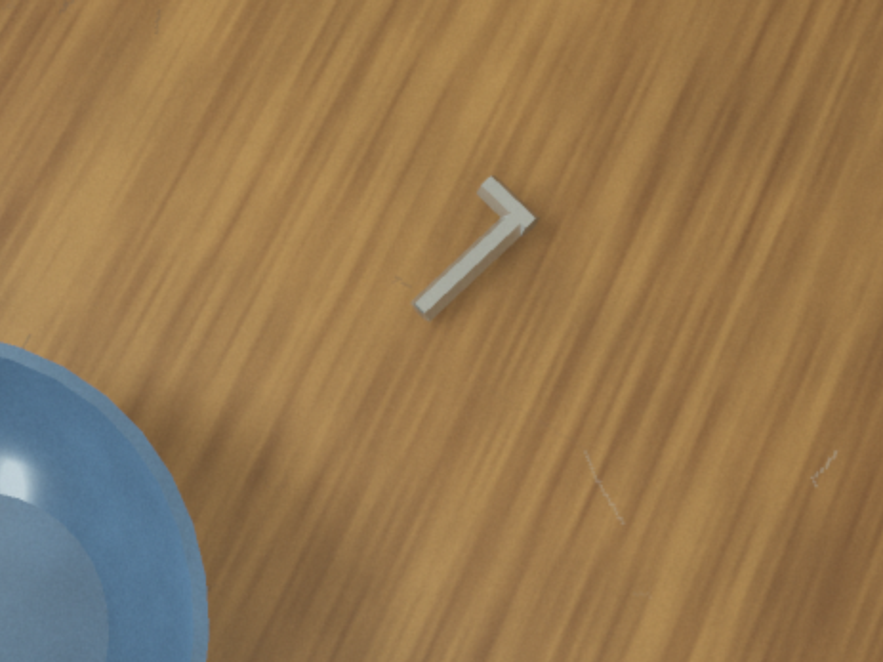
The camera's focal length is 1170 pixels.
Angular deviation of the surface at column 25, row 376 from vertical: 25°
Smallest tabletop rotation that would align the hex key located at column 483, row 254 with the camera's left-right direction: 44°
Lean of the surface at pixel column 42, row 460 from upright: 48°
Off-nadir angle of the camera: 15°
